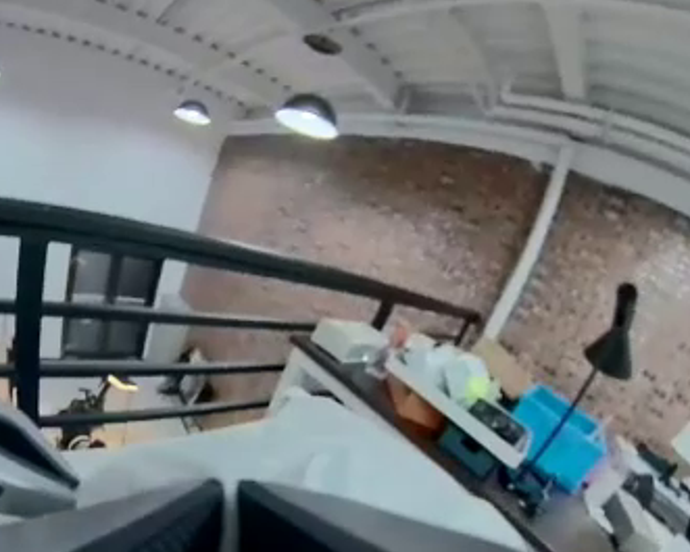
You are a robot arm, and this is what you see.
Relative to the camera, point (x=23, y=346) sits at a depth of 0.44 m.
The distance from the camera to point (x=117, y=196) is 4.55 m.
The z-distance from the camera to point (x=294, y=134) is 4.64 m.
